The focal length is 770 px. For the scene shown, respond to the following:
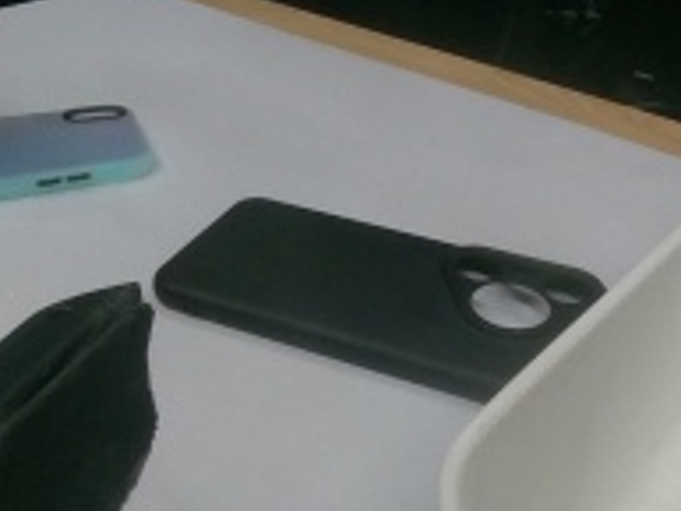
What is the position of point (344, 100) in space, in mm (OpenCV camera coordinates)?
(3, -93, 467)

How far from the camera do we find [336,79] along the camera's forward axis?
1.630ft

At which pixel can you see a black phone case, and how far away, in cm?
(379, 294), 28.6 cm

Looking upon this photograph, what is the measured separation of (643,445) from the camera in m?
0.212

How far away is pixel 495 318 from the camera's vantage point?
0.281m

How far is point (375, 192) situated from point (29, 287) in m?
0.159

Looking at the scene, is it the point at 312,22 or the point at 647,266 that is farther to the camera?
the point at 312,22

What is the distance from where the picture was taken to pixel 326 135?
42.5 cm

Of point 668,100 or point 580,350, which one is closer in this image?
point 580,350

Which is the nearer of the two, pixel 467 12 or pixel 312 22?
pixel 312 22

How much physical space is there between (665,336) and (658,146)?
1.051 ft

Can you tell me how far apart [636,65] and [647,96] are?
4.64 inches

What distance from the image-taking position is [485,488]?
12.1 centimetres

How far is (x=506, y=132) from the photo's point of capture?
0.431 metres

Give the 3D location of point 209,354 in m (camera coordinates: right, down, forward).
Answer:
(-0.045, 0.035, 0.272)

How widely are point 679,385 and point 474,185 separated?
0.579 ft

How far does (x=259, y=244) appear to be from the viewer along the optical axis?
1.027ft

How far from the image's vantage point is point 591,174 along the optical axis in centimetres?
38.8

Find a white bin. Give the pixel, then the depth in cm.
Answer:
[629, 392], 17.4 cm
